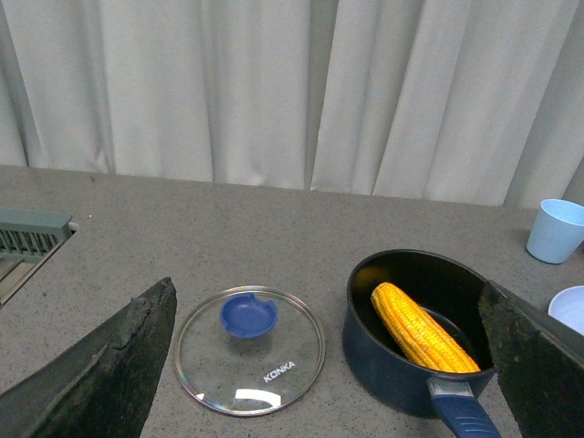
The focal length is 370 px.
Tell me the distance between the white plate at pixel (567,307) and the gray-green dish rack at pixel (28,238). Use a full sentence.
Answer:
Taking depth into account, the white plate at pixel (567,307) and the gray-green dish rack at pixel (28,238) are 82.0 centimetres apart.
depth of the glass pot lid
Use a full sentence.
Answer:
The estimated depth of the glass pot lid from the camera is 40.6 centimetres.
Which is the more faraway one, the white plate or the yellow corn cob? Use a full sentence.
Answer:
Between the yellow corn cob and the white plate, the one that lies farther from the camera is the white plate.
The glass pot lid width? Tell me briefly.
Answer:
The glass pot lid has a width of 16.6 centimetres.
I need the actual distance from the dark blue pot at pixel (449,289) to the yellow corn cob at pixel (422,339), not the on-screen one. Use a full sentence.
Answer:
The 3D distance between the dark blue pot at pixel (449,289) and the yellow corn cob at pixel (422,339) comes to 9.8 centimetres.
